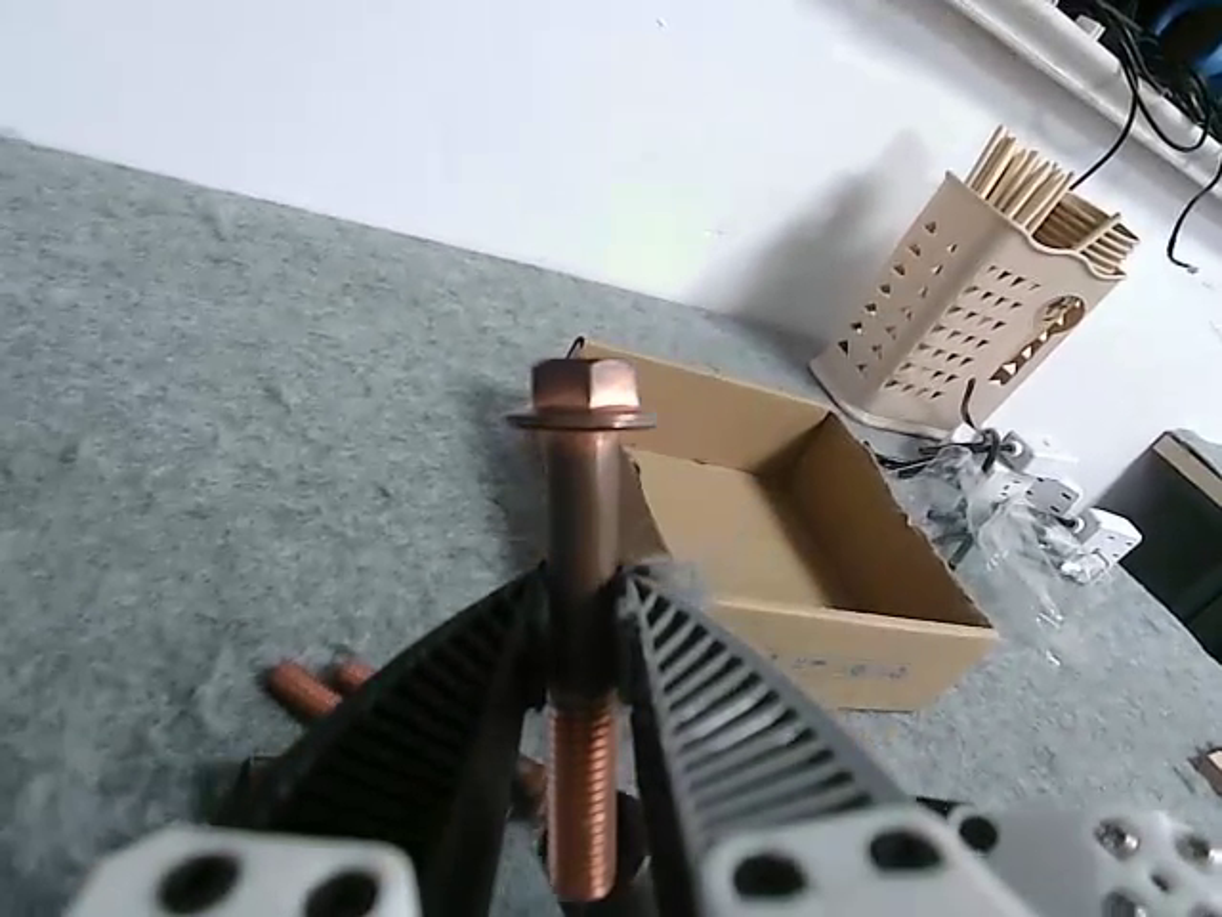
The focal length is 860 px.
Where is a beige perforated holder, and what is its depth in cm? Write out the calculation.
Location: (967, 298)
Edges: (890, 426), (1029, 233)
Span in the image = sqrt((1029 - 890)^2 + (426 - 233)^2) = 238 px
Actual span ≈ 15.4 cm
Distance from the camera = focal length * actual span / span in the image = 860 * 15.4 / 238 = 55.6 cm
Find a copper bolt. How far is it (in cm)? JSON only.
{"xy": [583, 610], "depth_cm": 11.4}
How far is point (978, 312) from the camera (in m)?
0.554
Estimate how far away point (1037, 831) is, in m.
0.123
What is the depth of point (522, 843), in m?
0.228
